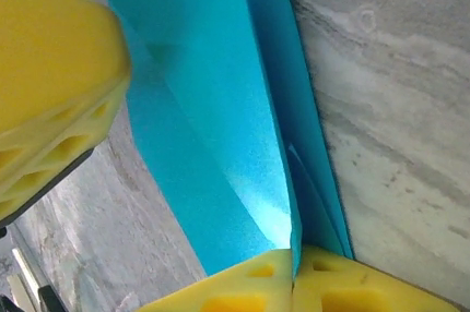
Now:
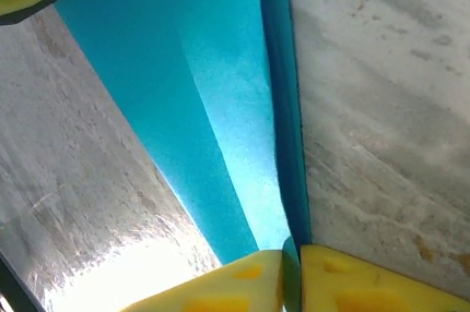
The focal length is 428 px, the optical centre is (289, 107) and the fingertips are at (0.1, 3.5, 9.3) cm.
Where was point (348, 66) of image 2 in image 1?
[389, 233]
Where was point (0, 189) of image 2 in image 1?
[93, 299]
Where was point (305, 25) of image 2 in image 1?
[343, 189]
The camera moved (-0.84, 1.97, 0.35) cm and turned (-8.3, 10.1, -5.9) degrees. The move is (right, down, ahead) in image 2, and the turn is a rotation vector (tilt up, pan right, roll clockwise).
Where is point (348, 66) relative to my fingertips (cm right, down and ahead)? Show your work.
Same point in image 1: (389, 233)
Lens distortion: small
Without the rotation = (389, 233) rotated by (8.3, -10.1, 5.9) degrees = (300, 171)
Shift in y = 171 - 66 = 105 px
Pixels from centre = 171 - 107 = 64 px
Depth = (focal length * move down - pixels from centre * move ahead) / shift = (428 * 1.97 - 64 * 0.35) / 105 = (843.16 - 22.4) / 105 = 820.76 / 105 = 7.8 cm
Right of the camera = (x - centre x) * depth / focal length = (348 - 289) * 7.8 / 428 = 1.1 cm
Down from the camera = (y - centre y) * depth / focal length = (66 - 107) * 7.8 / 428 = -0.7 cm
From the fingertips = (right, down, depth) - fingertips = (1.1, -0.7, 7.8) - (0.1, 3.5, 9.3) = (1.0, -4.2, -1.5) cm
If I closed now, would that point be between the fingertips? no
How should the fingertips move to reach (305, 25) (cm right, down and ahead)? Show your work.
Same point in image 1: (343, 189)
Lens distortion: small
Without the rotation = (343, 189) rotated by (8.3, -10.1, 5.9) degrees = (262, 127)
Shift in y = 127 - 25 = 102 px
Pixels from centre = 127 - 107 = 20 px
Depth = (focal length * move down - pixels from centre * move ahead) / shift = (428 * 1.97 - 20 * 0.35) / 102 = (843.16 - 7) / 102 = 836.16 / 102 = 8.2 cm
Right of the camera = (x - centre x) * depth / focal length = (305 - 289) * 8.2 / 428 = 0.3 cm
Down from the camera = (y - centre y) * depth / focal length = (25 - 107) * 8.2 / 428 = -1.6 cm
From the fingertips = (right, down, depth) - fingertips = (0.3, -1.6, 8.2) - (0.1, 3.5, 9.3) = (0.2, -5.1, -1.1) cm
If I closed now, would that point be between the fingertips? no
